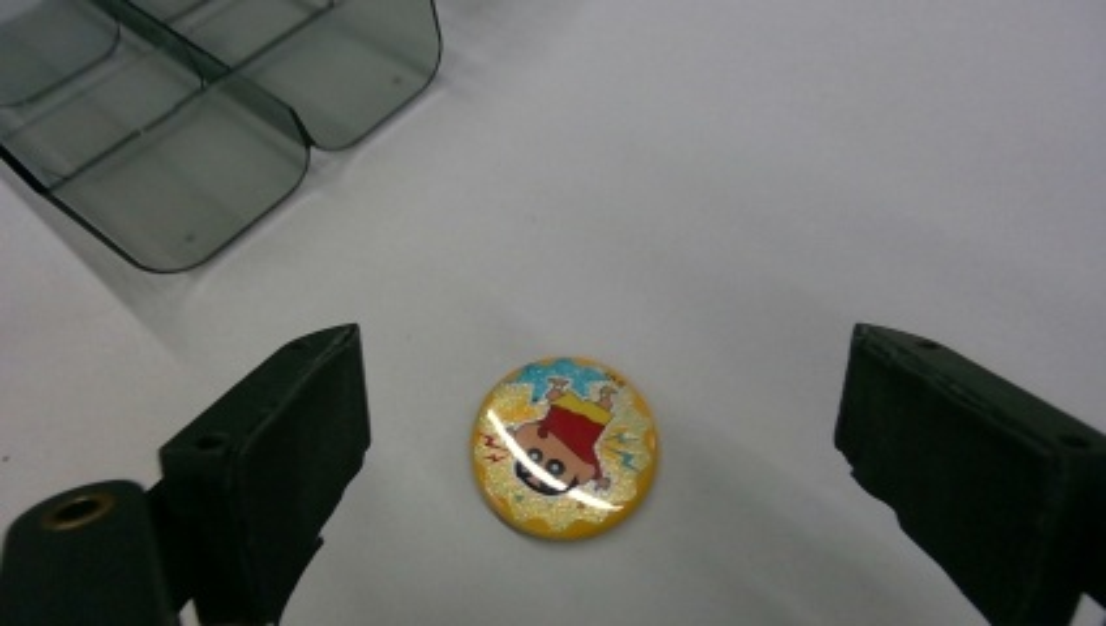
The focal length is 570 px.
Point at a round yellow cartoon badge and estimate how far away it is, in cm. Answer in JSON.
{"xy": [567, 431], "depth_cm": 13.3}
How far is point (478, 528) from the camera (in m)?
0.128
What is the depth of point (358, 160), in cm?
18.9
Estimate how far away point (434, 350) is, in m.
0.152
